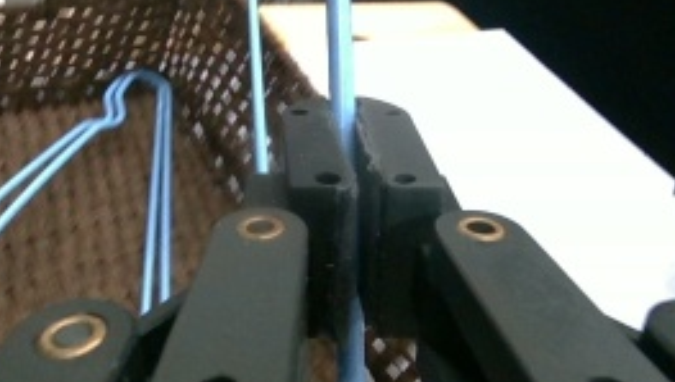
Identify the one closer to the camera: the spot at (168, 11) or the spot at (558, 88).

the spot at (168, 11)

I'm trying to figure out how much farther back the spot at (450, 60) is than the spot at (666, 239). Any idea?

8.6 centimeters

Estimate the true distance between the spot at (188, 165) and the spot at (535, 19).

124.4 centimeters

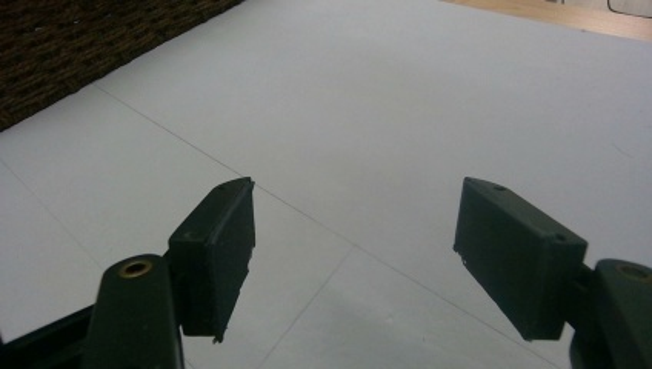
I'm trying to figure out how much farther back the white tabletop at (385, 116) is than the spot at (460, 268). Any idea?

7.8 centimeters

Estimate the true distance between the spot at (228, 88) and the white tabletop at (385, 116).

13.6 centimeters

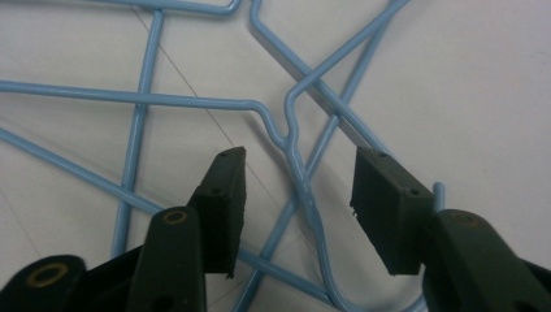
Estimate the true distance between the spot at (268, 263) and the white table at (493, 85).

13.8 centimeters

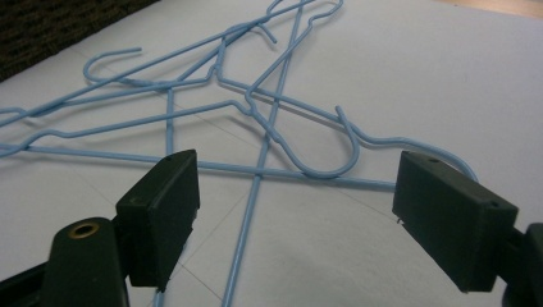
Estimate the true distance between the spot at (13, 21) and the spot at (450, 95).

41.1 centimeters

